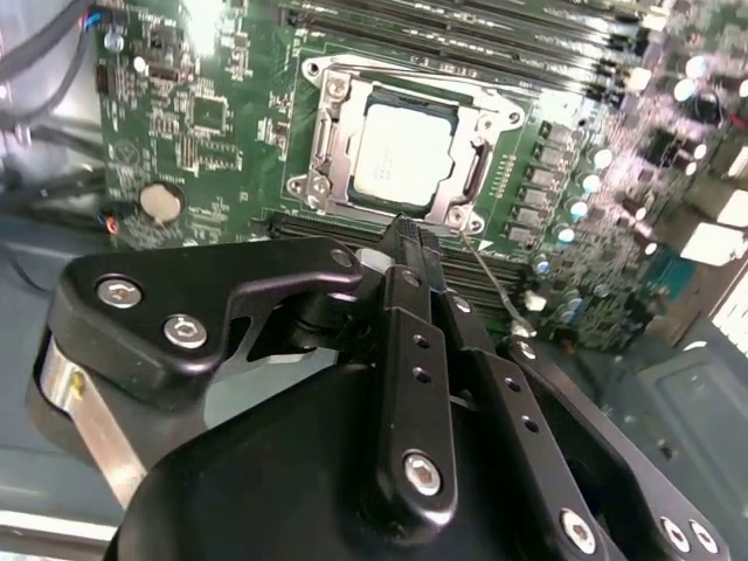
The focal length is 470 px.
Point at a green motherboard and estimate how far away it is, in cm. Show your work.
Location: (541, 129)
Edge pixels: (109, 174), (735, 174)
Size in the image = 735 − 109 = 626 px
Real size ≈ 29.9 cm
Distance = focal length × real size / size in the image = 470 × 29.9 / 626 = 22.4 cm
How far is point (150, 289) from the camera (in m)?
0.075
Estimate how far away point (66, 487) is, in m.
0.140
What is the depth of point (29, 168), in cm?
24.9
